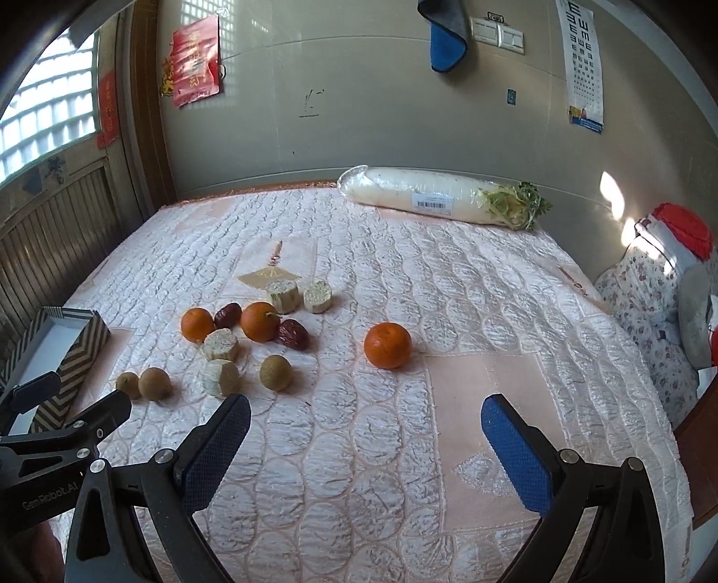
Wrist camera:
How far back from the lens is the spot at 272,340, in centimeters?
22.2 centimeters
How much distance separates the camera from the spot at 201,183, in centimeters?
67.9 centimeters
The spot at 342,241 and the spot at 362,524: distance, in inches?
12.1 inches
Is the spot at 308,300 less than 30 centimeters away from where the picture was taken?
yes
